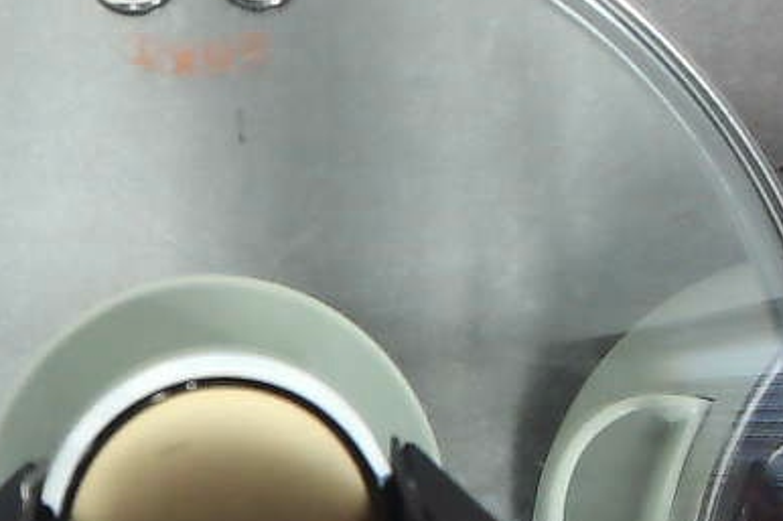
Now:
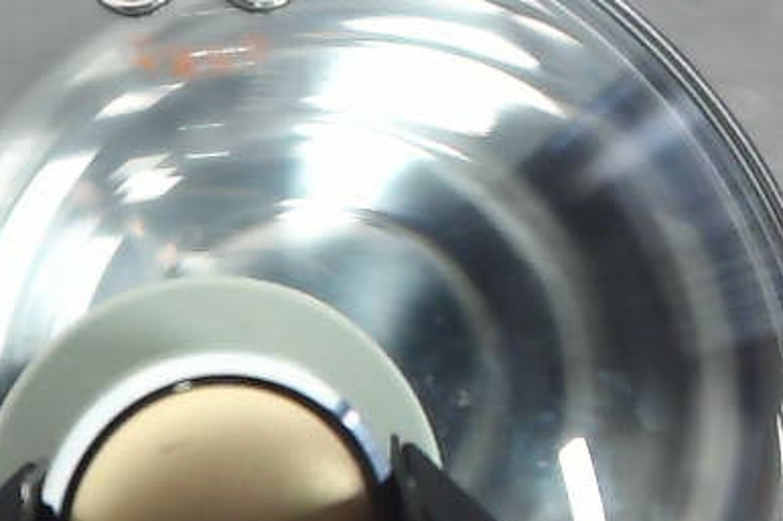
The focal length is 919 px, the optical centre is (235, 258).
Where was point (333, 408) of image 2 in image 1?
moved
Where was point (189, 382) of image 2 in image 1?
moved
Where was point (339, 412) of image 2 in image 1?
moved
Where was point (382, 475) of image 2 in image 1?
moved
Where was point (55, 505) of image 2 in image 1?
moved
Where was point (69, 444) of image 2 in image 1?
moved
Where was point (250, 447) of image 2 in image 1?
moved
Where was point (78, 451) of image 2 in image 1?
moved
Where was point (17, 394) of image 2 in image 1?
moved
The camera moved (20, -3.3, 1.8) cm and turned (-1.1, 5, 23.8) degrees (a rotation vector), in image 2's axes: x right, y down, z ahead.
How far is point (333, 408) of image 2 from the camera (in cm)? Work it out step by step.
In image 1: it moved, so can't triangulate
Depth by eye: about 11.3 cm
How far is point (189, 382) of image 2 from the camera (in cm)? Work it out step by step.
In image 1: it moved, so can't triangulate
Depth by eye: about 11.3 cm
